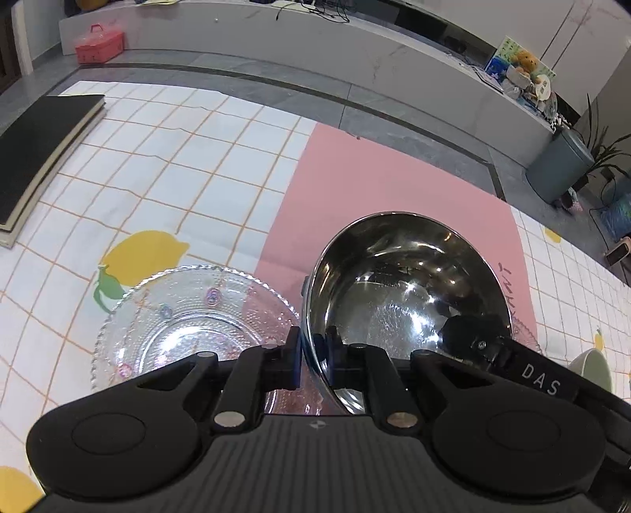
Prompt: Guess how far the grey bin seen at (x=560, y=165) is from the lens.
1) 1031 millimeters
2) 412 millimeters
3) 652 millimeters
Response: 1)

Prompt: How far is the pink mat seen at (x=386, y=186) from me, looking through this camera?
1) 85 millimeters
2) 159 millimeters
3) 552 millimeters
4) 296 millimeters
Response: 4)

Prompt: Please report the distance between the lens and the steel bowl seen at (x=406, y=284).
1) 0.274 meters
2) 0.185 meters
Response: 2)

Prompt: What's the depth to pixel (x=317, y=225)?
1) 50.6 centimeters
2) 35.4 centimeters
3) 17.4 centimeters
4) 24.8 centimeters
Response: 4)

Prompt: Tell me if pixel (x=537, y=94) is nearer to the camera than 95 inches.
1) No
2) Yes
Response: 2)

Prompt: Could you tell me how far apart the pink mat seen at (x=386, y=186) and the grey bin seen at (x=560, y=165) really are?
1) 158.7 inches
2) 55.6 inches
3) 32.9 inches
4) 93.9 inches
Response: 2)

